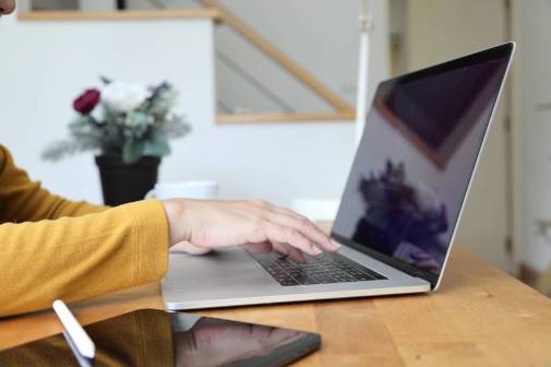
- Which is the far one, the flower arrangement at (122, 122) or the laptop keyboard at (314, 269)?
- The flower arrangement.
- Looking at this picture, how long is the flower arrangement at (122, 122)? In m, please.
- 0.2 meters.
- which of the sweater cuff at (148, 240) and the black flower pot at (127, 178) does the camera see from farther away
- The black flower pot.
